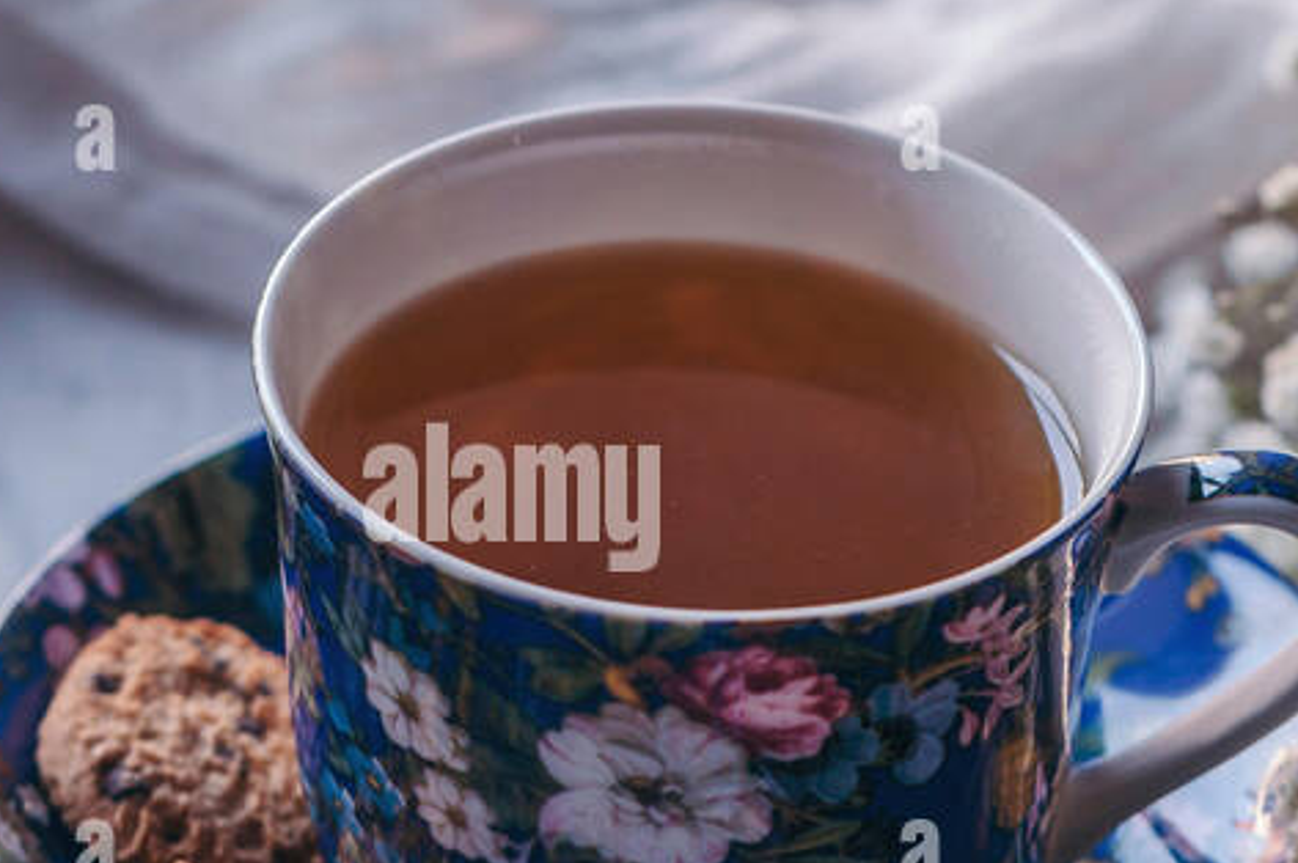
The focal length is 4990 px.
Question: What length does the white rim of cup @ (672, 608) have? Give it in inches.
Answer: 3.6 inches

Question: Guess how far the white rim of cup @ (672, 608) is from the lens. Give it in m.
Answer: 0.482 meters

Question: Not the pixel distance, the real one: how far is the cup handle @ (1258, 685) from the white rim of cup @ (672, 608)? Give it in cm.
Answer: 7.0 centimeters

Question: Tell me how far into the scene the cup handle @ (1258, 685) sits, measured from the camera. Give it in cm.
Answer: 51.5 centimeters

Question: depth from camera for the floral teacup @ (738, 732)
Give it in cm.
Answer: 46.9 centimeters

